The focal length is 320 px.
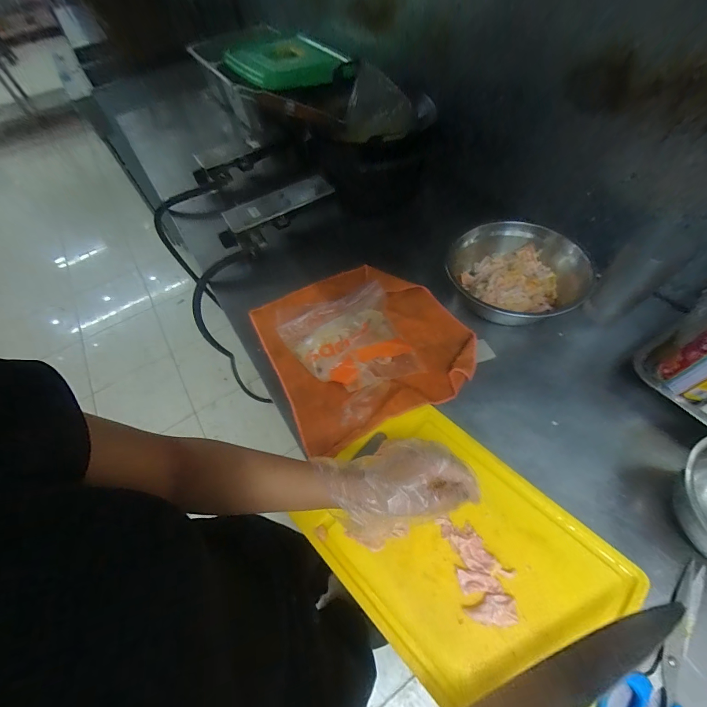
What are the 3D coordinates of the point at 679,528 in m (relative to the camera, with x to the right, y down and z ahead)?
(0.389, 0.209, 0.385)

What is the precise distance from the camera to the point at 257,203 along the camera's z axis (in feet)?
2.31

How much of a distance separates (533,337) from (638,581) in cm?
33.5

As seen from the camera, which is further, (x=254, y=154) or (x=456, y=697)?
(x=254, y=154)

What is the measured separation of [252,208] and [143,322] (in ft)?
4.29

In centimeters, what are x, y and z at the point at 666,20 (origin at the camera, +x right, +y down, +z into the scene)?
(38.7, -41.1, 39.8)

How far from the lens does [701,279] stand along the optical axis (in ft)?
1.61

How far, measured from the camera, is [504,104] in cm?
64.6

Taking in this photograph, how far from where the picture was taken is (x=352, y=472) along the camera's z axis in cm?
34.4

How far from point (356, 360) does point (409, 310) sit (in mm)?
205

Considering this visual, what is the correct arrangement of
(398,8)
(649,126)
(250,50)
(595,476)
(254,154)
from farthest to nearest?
1. (250,50)
2. (254,154)
3. (398,8)
4. (649,126)
5. (595,476)

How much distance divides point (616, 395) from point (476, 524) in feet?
0.98

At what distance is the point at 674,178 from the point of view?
475mm

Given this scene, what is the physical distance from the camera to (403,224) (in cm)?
83.5

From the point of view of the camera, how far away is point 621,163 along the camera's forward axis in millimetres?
520

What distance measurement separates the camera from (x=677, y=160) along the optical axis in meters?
0.46

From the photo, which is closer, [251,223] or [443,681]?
[443,681]

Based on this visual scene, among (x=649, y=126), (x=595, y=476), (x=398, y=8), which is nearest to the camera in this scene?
(x=595, y=476)

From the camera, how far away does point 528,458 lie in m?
0.45

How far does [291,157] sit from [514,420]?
82.5 cm

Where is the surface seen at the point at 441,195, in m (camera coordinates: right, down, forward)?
(0.216, -0.390, 0.792)

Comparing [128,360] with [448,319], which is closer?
[448,319]

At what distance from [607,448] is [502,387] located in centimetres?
15.0
